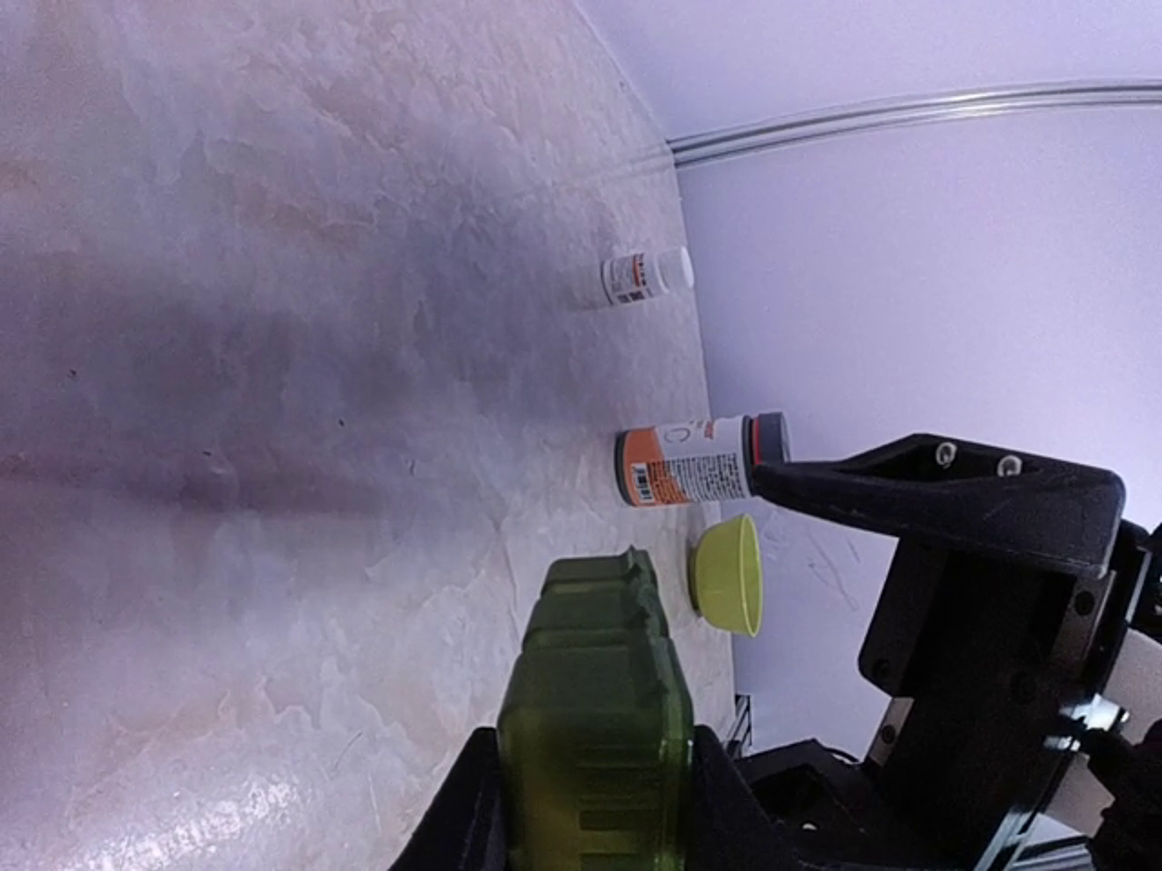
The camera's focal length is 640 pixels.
width across the smaller white bottle: 3.0 cm
camera depth of the lime-green bowl: 52.8 cm
the smaller white bottle distance from lens: 43.2 cm
length of the smaller white bottle: 6.3 cm
